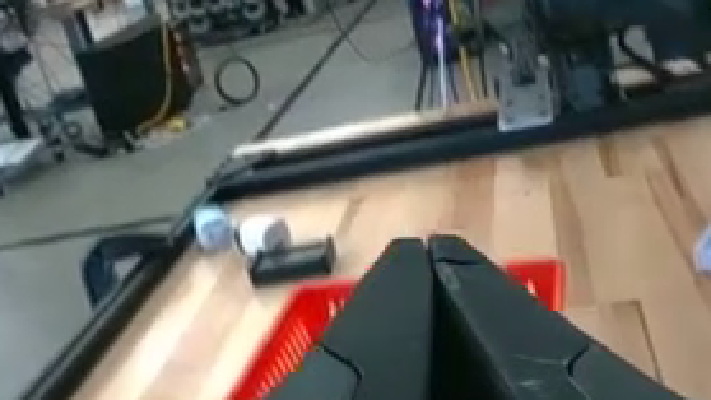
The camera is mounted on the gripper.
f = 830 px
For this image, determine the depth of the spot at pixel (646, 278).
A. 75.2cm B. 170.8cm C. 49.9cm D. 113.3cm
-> C
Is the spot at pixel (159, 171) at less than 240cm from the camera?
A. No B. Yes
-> A
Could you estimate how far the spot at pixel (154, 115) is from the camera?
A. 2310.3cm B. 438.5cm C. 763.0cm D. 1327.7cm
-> B
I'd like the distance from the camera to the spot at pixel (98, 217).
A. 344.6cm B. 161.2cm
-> A
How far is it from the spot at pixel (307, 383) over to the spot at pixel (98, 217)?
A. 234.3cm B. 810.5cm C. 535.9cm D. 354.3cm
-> D
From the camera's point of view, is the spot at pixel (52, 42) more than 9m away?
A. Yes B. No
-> B
